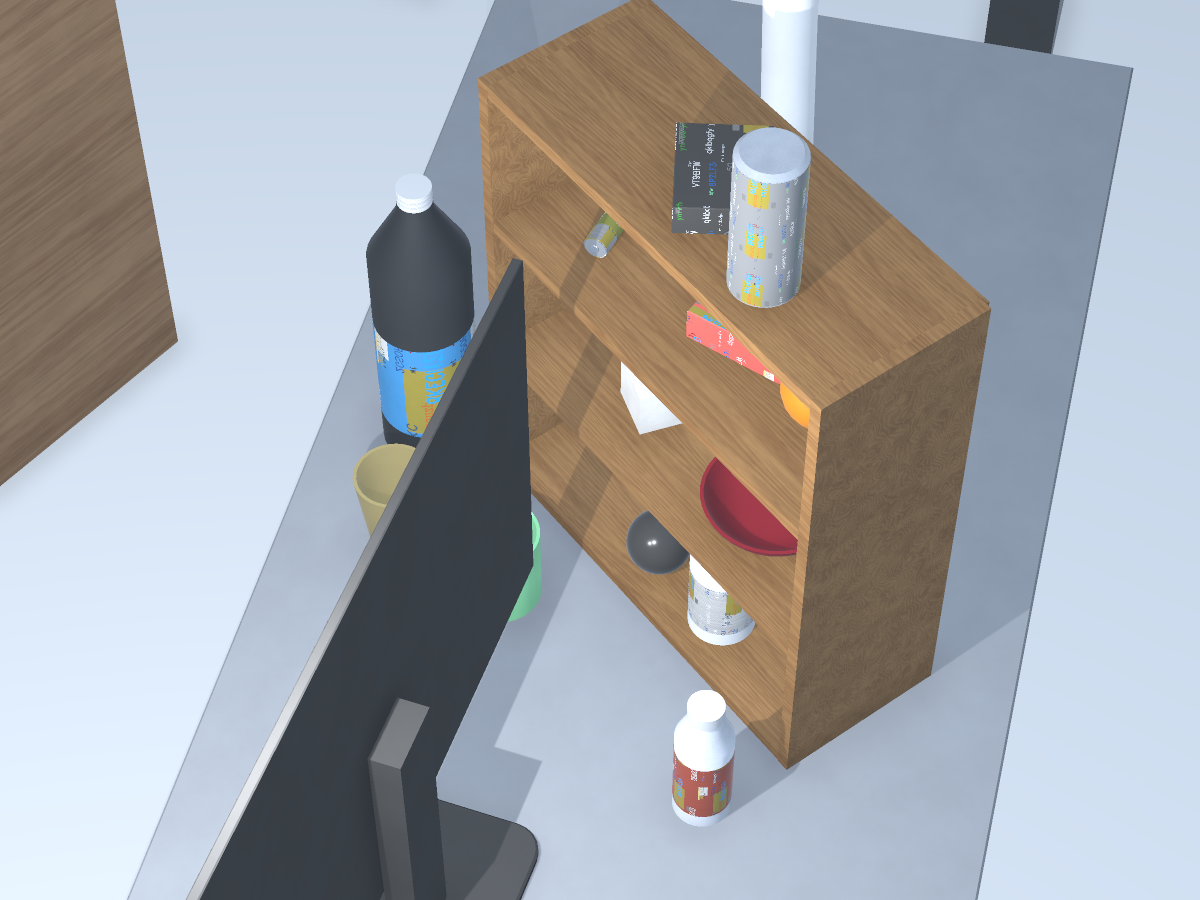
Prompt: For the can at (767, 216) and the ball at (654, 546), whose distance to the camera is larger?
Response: the ball

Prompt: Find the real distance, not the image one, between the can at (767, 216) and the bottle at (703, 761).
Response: around 0.49 meters

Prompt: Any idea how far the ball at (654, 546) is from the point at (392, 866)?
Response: around 0.41 meters

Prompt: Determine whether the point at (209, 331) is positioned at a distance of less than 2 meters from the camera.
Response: no

